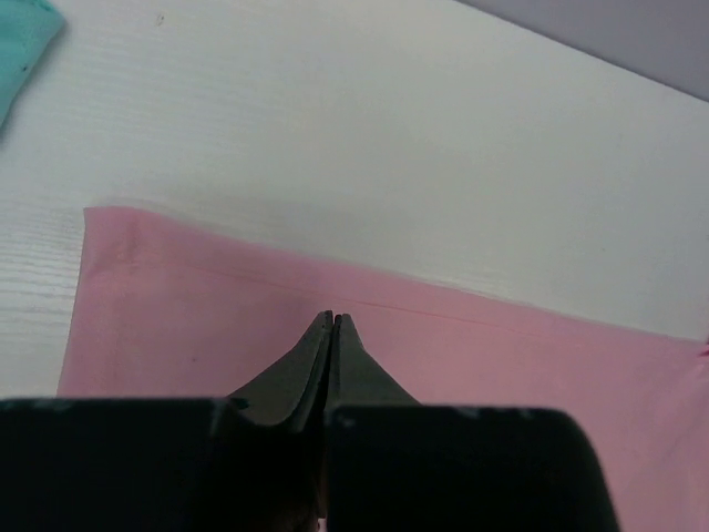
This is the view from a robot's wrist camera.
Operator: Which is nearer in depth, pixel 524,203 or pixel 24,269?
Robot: Going with pixel 24,269.
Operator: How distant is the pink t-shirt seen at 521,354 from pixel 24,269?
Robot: My estimate is 8.9 inches.
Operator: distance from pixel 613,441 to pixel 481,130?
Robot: They're about 7.8 inches apart.
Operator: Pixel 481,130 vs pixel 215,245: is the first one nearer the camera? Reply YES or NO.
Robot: NO
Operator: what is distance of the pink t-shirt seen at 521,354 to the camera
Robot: Depth: 9.1 inches.
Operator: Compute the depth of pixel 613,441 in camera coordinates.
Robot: Estimated at 10.1 inches.
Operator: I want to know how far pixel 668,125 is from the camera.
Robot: Estimated at 10.7 inches.
